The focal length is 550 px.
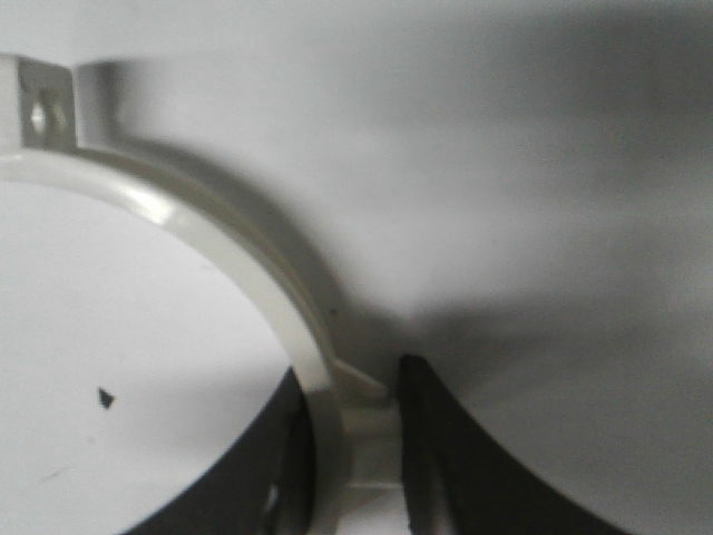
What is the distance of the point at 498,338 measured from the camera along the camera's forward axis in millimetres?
127

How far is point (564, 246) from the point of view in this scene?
121 mm

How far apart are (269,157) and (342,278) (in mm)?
31

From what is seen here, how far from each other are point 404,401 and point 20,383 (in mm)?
99

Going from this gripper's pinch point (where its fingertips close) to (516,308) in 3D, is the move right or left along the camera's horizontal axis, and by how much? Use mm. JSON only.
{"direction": "right", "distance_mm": 34}

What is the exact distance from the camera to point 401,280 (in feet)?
0.409

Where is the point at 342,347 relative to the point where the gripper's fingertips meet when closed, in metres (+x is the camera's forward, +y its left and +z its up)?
(0.010, 0.005, 0.011)

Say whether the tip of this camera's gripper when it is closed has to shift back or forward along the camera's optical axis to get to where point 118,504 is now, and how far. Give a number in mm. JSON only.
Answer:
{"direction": "forward", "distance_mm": 24}

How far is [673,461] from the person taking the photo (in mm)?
131

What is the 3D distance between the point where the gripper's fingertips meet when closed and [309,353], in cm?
2.2

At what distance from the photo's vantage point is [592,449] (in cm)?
13.2

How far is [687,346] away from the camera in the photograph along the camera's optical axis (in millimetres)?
125

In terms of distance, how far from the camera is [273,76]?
0.116 metres

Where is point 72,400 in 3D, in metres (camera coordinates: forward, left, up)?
(0.135, 0.068, -0.036)

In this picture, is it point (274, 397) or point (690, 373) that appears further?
point (690, 373)

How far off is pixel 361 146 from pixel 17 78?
65 millimetres

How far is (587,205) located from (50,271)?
4.76 inches

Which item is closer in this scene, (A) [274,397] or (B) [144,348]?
(A) [274,397]

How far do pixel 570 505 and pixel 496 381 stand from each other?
6.5 centimetres

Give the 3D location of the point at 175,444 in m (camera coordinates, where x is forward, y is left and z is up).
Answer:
(0.137, 0.044, -0.047)

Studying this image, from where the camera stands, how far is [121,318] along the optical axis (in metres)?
0.128

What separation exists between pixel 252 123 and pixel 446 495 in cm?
8.3

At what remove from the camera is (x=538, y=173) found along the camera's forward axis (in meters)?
0.118

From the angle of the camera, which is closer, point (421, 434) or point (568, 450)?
point (421, 434)

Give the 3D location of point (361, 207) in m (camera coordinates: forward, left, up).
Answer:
(0.121, -0.002, 0.010)
